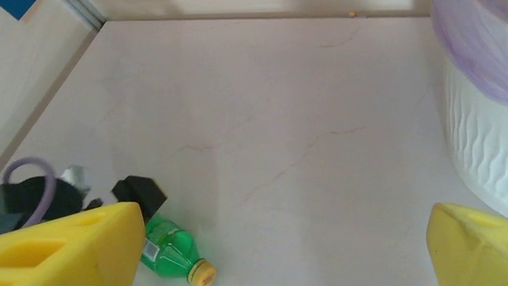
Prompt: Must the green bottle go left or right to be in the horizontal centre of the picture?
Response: right

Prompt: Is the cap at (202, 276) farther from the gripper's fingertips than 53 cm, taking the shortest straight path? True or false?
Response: false

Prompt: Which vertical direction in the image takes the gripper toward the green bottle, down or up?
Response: down

